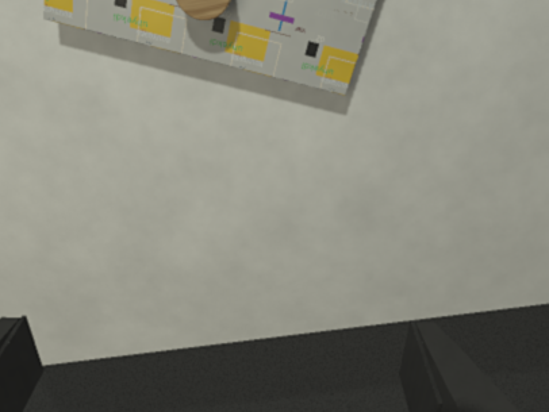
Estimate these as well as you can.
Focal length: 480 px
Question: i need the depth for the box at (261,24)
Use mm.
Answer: 365 millimetres

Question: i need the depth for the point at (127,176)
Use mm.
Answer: 459 millimetres

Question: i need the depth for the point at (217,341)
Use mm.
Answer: 565 millimetres

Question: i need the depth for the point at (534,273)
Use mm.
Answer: 511 millimetres

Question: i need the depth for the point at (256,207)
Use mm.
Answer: 475 millimetres

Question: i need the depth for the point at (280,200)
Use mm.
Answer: 471 millimetres

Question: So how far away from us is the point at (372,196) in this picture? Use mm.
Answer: 467 millimetres

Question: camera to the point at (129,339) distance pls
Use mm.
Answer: 566 millimetres

